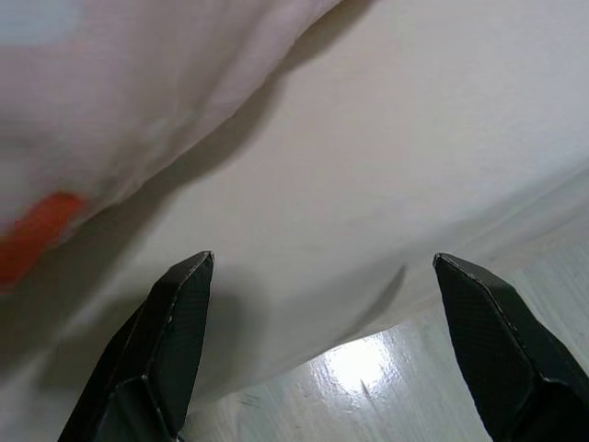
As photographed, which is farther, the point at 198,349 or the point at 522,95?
the point at 522,95

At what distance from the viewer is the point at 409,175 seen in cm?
15.9

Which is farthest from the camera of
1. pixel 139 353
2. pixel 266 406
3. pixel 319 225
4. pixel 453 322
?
pixel 266 406

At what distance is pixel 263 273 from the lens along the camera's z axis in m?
0.146

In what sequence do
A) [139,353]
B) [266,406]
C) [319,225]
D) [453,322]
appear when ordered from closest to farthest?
[139,353], [453,322], [319,225], [266,406]

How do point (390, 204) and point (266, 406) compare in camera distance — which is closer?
point (390, 204)

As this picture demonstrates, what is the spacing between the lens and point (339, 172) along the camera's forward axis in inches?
6.11

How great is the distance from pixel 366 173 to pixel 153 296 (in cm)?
10.2

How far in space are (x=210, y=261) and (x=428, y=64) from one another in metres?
0.138

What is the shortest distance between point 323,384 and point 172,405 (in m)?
0.496

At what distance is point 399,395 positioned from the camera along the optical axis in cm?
52.7

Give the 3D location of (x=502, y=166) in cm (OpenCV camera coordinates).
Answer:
(9.4, -2.3, 16.8)

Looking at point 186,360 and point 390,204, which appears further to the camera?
point 390,204

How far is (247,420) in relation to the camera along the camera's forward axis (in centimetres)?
49.5

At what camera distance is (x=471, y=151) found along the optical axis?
6.53 inches

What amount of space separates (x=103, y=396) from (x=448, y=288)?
0.286 ft

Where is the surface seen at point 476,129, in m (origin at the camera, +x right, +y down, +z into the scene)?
(0.081, -0.039, 0.167)

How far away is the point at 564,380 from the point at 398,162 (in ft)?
0.352

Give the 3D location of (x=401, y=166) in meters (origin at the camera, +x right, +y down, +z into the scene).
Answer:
(0.046, -0.021, 0.159)

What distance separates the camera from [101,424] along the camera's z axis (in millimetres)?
62

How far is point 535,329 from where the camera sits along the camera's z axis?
0.252 ft

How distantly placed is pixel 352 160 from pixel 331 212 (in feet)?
0.079

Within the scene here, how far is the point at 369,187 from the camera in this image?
156 millimetres
